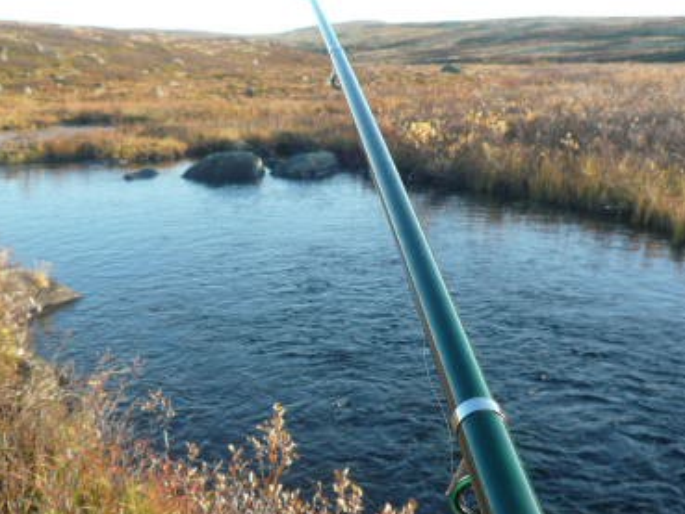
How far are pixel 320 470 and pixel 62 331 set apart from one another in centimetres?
666

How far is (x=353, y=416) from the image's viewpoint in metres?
9.27

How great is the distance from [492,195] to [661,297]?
31.1ft

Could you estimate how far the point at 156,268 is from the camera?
16.3 m

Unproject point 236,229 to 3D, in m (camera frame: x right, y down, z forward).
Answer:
(-2.99, -0.77, 19.65)

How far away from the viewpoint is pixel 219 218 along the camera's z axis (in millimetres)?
21016

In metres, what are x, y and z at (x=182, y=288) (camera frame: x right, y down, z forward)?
(-3.41, 0.68, 14.80)

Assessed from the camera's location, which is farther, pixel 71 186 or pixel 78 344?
pixel 71 186

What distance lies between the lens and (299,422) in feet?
30.1

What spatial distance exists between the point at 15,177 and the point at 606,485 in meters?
27.4

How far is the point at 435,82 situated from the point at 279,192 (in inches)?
1337

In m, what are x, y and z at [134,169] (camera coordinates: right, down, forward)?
(-8.90, -3.71, 29.88)

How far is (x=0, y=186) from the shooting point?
26788mm

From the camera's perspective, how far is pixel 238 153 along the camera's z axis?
27.3 m

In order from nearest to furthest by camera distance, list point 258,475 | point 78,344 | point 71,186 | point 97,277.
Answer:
point 258,475, point 78,344, point 97,277, point 71,186

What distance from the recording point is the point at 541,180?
2088cm

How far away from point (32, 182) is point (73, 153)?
6.31m

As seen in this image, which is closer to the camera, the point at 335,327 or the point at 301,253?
the point at 335,327

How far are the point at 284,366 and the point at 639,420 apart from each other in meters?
5.16

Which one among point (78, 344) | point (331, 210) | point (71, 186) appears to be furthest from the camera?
point (71, 186)

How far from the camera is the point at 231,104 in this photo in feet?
161

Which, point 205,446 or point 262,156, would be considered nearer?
point 205,446

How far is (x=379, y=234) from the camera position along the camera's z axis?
18679 millimetres
